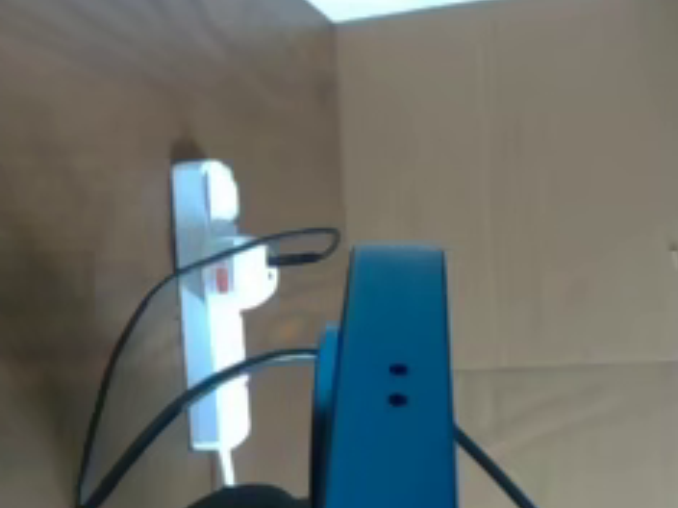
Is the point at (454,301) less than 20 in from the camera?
no

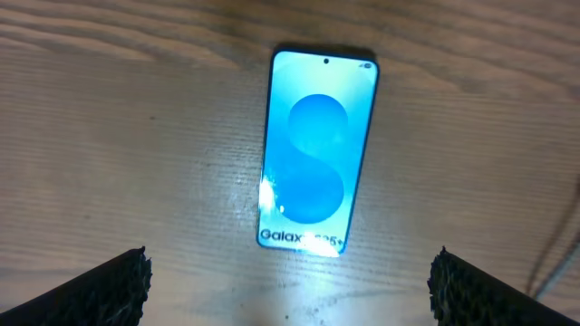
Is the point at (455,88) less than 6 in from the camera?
no

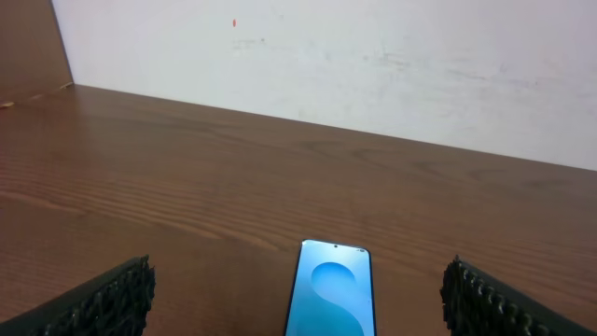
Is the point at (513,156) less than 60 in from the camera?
yes

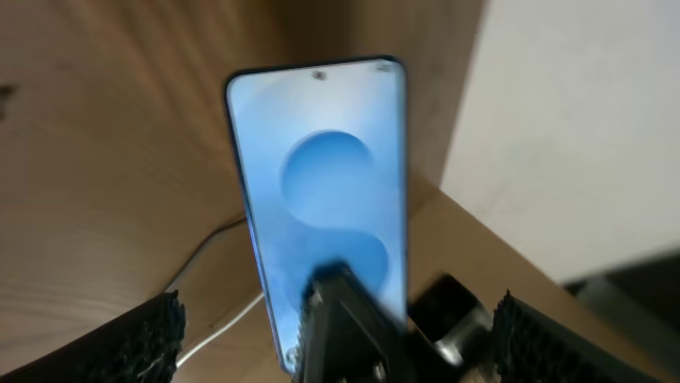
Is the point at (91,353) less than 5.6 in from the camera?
yes

